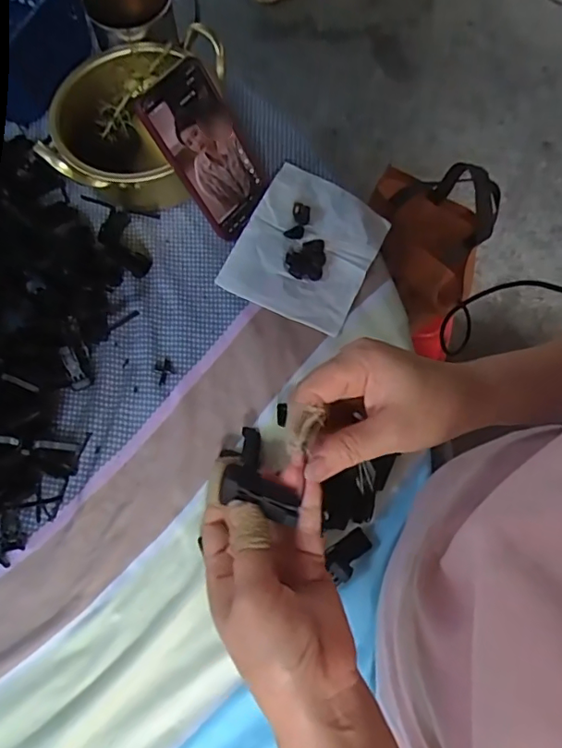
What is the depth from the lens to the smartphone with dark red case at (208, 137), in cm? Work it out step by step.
Edges: (161, 77), (251, 215)
True span across the line of sight ≈ 15.9 cm
Apparent span = √((251 - 161)² + (215 - 77)²) = 165 px
Focal length ≈ 540 px
Depth = focal length · true span / apparent span = 540 · 15.9 / 165 = 52.0 cm
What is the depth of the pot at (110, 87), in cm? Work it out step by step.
Edges: (195, 22), (138, 209)
True span across the line of sight ≈ 20.5 cm
Apparent span = √((195 - 138)² + (209 - 22)²) = 195 px
Depth = focal length · true span / apparent span = 540 · 20.5 / 195 = 56.8 cm
